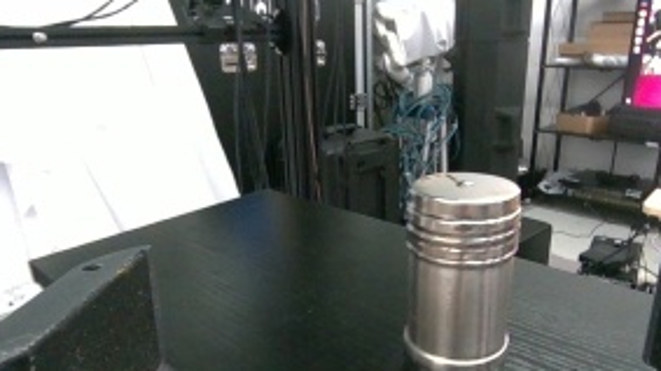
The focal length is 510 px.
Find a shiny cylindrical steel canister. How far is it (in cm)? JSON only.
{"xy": [463, 206], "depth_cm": 17.1}
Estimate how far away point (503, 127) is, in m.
2.374
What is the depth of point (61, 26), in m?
1.016
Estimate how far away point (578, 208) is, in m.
2.919
